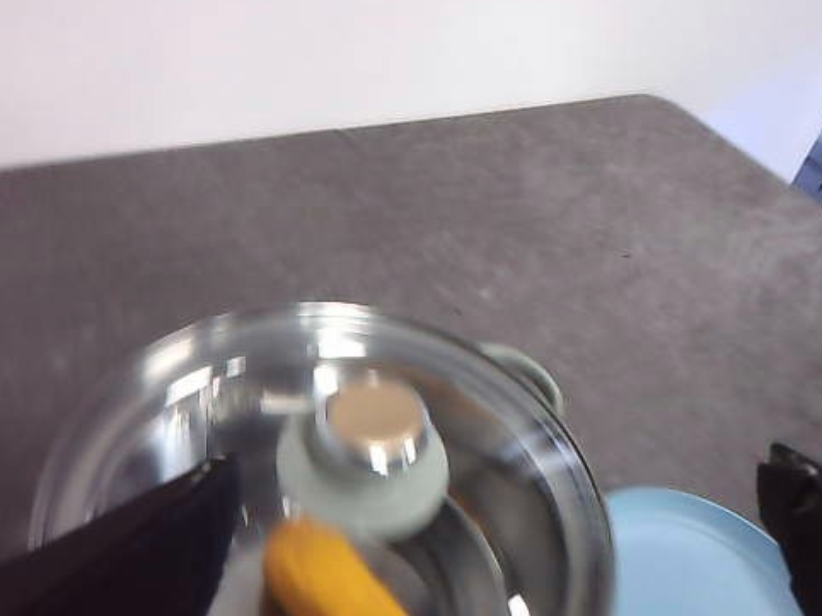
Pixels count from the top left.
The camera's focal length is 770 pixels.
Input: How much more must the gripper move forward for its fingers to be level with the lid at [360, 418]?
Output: 16.5 centimeters
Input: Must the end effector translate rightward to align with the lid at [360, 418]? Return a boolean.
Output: false
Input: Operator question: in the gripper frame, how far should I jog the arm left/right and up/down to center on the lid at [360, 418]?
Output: left 5.8 centimeters, then down 7.7 centimeters
